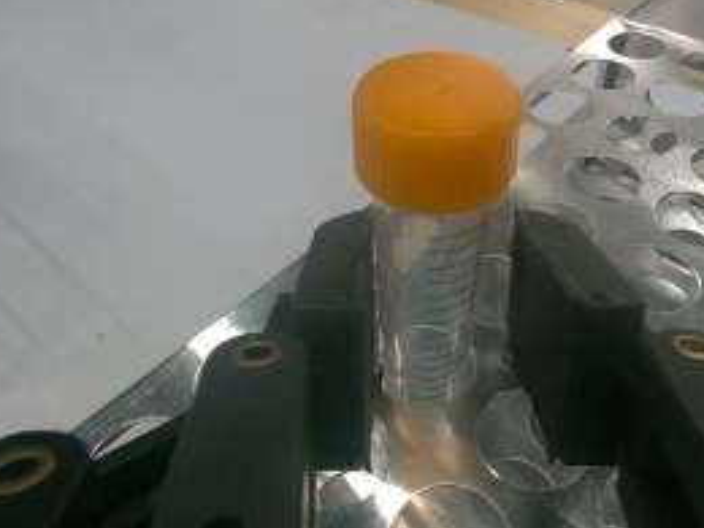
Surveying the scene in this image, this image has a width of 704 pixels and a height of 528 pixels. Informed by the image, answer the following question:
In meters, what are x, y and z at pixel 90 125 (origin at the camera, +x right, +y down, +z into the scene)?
(-0.131, -0.070, 0.308)

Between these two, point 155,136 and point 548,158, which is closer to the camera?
point 548,158

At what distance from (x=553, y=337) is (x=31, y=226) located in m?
0.24

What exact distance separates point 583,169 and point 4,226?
23.5 centimetres

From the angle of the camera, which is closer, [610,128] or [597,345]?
[597,345]

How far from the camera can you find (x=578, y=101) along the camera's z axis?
0.578 ft

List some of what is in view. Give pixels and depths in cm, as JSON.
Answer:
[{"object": "orange screw cap", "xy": [437, 136], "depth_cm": 6.7}]

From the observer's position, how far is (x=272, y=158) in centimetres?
28.1

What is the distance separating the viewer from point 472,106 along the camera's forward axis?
0.226 ft

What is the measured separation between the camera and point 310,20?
0.38 metres

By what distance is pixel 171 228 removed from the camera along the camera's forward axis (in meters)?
0.25

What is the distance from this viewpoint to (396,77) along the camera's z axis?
0.07m

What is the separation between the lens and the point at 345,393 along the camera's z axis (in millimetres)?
72

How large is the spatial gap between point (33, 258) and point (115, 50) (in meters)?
0.17

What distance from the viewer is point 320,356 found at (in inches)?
2.84

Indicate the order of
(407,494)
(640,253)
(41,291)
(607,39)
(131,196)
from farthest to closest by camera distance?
(131,196) → (41,291) → (607,39) → (640,253) → (407,494)

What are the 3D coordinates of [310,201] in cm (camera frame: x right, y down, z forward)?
(-1.7, -2.7, 25.7)

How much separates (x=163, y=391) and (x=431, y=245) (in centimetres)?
6.3
